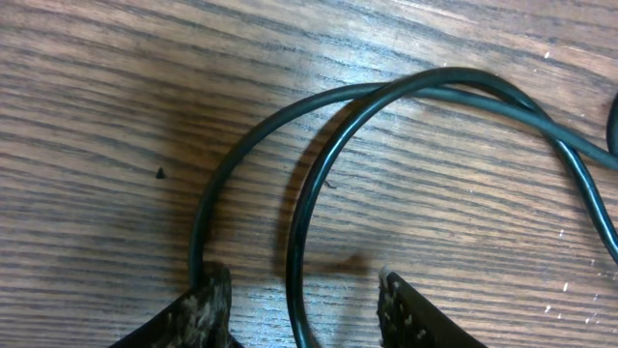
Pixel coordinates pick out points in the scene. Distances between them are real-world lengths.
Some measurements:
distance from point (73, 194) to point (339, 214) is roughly 3.1 in
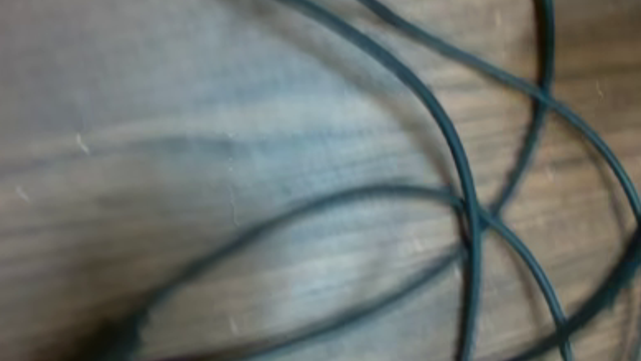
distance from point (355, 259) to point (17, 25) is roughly 4.4 in
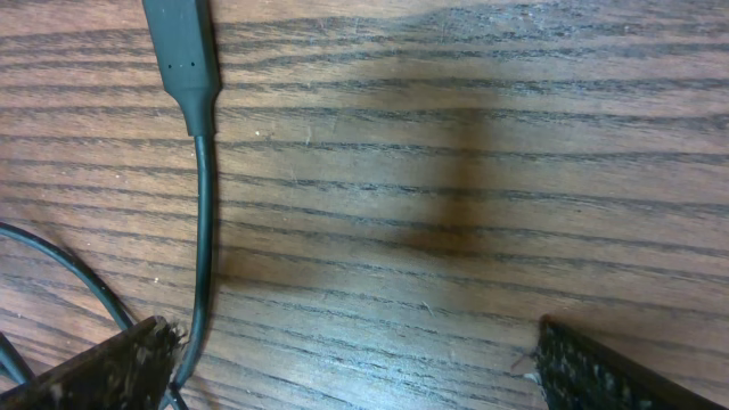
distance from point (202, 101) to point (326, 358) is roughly 3.2 in
